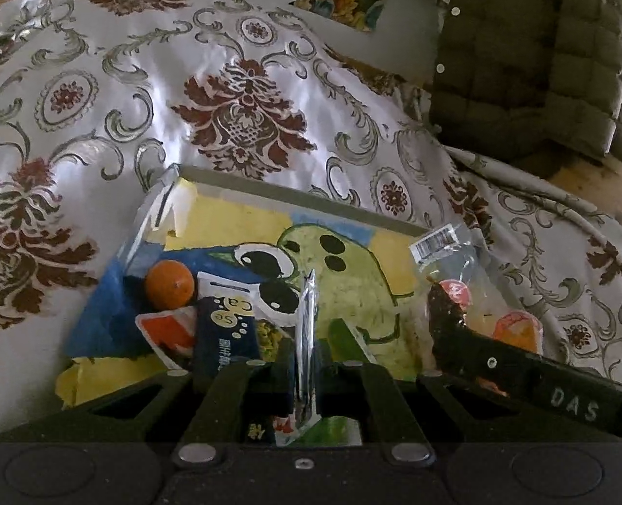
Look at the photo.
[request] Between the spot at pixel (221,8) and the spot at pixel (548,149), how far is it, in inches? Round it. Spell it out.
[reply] Twenty-four inches.
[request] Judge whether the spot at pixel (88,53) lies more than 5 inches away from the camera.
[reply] Yes.
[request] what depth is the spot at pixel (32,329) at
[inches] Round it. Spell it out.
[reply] Six inches.
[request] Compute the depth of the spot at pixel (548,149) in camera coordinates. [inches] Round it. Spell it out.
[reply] Twenty-one inches.
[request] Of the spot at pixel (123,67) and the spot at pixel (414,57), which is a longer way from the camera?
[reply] The spot at pixel (414,57).
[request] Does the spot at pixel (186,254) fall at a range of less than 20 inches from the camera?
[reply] Yes.
